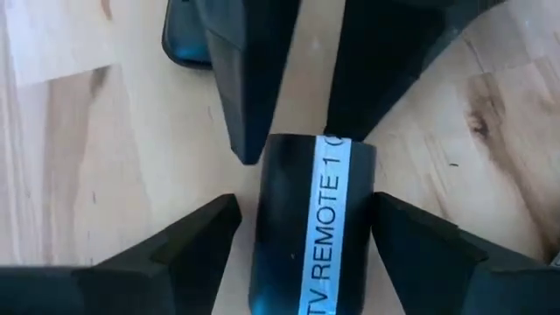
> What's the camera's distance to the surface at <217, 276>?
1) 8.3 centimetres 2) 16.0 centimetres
1) 8.3 centimetres
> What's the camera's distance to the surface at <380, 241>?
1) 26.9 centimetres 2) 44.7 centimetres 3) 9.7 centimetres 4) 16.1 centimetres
3) 9.7 centimetres
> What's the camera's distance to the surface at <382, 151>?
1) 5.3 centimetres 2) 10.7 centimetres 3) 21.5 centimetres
2) 10.7 centimetres
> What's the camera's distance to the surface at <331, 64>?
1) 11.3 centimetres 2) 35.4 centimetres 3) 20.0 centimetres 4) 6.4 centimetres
1) 11.3 centimetres
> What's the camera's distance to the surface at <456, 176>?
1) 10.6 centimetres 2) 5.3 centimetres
1) 10.6 centimetres
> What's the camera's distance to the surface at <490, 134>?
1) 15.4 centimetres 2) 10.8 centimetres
2) 10.8 centimetres
